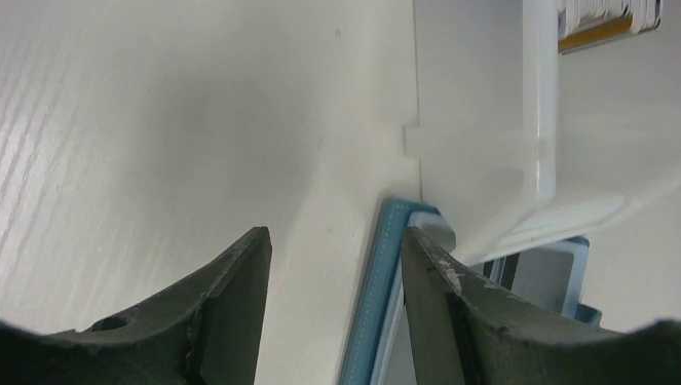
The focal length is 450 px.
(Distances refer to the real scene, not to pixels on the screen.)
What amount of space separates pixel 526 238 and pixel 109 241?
0.177 meters

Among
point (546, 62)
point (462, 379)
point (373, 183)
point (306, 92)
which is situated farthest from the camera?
point (373, 183)

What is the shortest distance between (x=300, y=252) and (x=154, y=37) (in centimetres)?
10.4

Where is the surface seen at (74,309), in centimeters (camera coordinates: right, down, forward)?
(-9.6, 4.2, 16.1)

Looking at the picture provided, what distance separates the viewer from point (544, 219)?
202 mm

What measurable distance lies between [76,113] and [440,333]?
13.9 centimetres

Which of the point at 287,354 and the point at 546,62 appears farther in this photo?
the point at 287,354

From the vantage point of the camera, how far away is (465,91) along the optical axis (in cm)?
17.8

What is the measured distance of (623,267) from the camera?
1.006 ft

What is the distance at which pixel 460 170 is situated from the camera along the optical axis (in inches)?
7.40

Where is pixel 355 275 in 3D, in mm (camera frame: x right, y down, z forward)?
(7, 39, 211)

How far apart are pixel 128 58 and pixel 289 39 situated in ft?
0.202

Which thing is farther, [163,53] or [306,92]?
[306,92]

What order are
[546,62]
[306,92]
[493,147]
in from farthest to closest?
[306,92]
[493,147]
[546,62]

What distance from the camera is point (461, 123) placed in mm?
183

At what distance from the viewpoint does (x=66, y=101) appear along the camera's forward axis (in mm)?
150

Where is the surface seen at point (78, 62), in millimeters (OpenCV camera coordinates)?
(-90, -45, 150)

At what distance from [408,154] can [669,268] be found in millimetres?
256

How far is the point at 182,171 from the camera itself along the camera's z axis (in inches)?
6.71

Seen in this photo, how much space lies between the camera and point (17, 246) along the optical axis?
0.493ft

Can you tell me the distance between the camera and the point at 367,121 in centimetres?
20.3

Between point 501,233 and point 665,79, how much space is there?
0.119m

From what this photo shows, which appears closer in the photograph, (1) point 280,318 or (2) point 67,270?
(2) point 67,270
